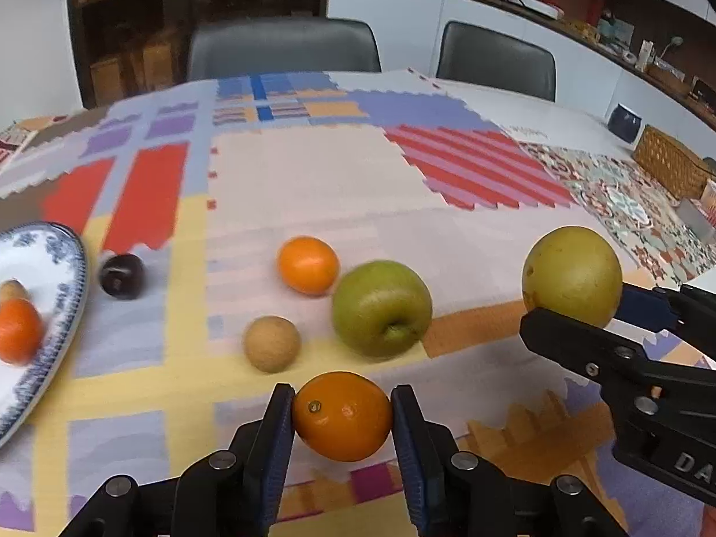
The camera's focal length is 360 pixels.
- Does a 7.3cm opening suffice to grasp the green apple at [380, 306] across its width? Yes or no?
- yes
- How far back from the lens is the green apple at [380, 306]?
- 15.6cm
